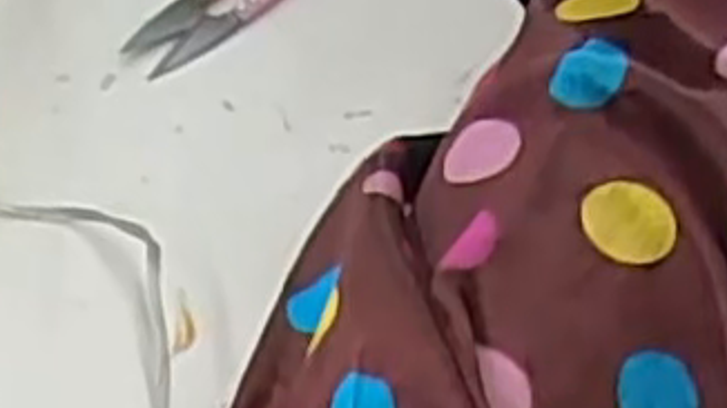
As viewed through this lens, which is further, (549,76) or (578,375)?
(549,76)

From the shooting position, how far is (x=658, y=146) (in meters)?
0.279

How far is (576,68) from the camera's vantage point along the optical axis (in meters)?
0.287

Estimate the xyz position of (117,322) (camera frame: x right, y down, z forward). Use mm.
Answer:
(-60, 29, 349)

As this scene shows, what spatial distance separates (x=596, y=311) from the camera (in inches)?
10.63

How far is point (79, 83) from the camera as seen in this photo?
1.381 feet

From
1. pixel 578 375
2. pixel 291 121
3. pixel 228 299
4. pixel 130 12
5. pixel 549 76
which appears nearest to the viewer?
pixel 578 375

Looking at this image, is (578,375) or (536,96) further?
(536,96)

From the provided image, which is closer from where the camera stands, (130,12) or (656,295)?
(656,295)

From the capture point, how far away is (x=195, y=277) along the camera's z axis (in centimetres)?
36.0

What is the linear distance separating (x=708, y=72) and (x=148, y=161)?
167 mm

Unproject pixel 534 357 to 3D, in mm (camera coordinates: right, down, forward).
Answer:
(30, 27, 262)

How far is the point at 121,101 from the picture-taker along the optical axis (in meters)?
0.415

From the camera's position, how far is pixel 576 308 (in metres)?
0.269

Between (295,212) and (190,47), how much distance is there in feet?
0.244

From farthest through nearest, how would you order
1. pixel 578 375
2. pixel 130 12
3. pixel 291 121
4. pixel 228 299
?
pixel 130 12
pixel 291 121
pixel 228 299
pixel 578 375

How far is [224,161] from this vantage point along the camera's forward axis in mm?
394

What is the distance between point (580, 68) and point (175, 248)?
0.127m

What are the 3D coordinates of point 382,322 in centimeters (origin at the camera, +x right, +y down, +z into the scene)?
(0.3, 2.1, 25.7)

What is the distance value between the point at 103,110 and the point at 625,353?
0.644 ft

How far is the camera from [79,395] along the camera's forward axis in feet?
1.090

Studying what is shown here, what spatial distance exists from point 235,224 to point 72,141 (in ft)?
0.189

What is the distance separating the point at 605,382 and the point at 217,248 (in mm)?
131
